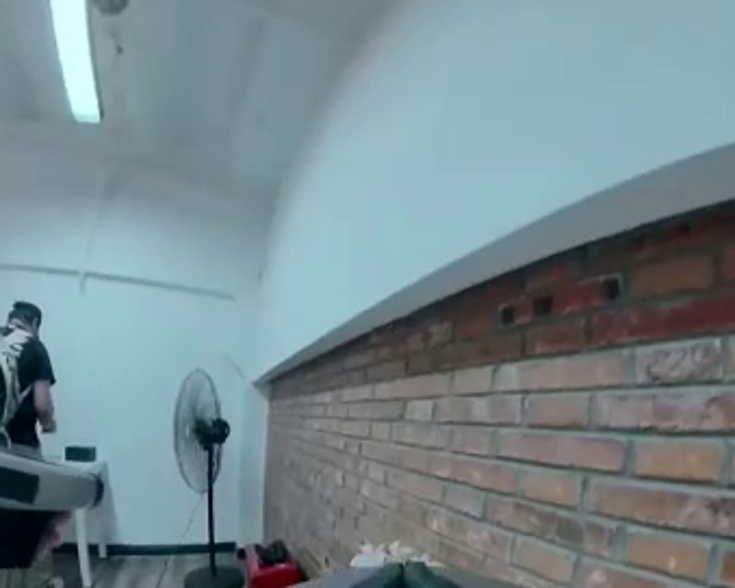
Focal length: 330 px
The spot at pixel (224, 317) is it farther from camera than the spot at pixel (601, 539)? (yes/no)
Yes.
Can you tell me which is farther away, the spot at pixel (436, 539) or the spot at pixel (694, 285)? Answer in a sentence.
The spot at pixel (436, 539) is more distant.
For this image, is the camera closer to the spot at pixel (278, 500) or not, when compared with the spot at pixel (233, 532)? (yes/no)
Yes.
